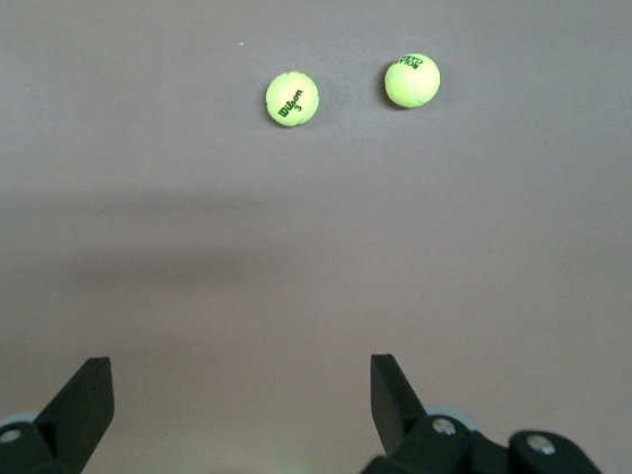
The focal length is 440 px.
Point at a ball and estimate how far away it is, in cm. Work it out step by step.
Position in the image: (413, 75)
Endpoints: (384, 80), (439, 80)
Span in pixels = 439 − 384 = 55 px
Actual span ≈ 6.6 cm
Distance from the camera = focal length × actual span ÷ span in pixels = 440 × 6.6 ÷ 55 = 52.8 cm
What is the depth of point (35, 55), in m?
0.597
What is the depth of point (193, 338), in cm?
65.8
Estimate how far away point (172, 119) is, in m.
0.610
